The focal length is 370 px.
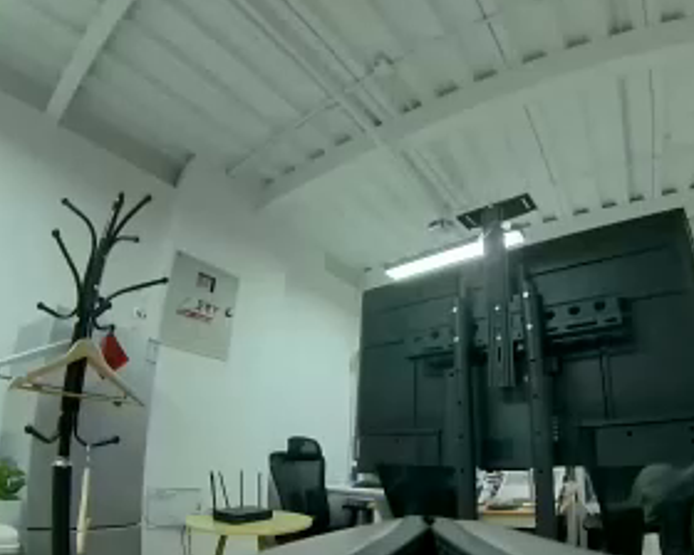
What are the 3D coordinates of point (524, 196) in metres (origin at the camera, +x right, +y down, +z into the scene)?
(0.539, -0.266, 1.081)

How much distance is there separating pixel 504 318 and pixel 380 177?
1.966m

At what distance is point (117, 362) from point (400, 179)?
83.36 inches

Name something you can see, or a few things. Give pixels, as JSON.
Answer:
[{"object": "coat rack", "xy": [68, 427]}]

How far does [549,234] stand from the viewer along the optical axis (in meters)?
2.914

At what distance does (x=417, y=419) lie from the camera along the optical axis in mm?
1128

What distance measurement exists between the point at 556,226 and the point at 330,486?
2.845 meters

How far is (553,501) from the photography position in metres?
0.654

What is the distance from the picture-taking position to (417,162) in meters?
2.503

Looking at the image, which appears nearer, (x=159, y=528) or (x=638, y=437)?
(x=638, y=437)

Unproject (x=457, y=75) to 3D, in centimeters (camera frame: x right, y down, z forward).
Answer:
(55.3, -111.1, 188.6)

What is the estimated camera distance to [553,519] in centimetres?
63.8

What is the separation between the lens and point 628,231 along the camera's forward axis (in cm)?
88.3

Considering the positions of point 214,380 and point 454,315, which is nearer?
point 454,315

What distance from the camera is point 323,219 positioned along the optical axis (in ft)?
10.695

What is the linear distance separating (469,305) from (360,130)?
166.1 centimetres

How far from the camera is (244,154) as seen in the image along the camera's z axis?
2.611 metres

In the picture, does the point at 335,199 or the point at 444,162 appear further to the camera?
the point at 335,199
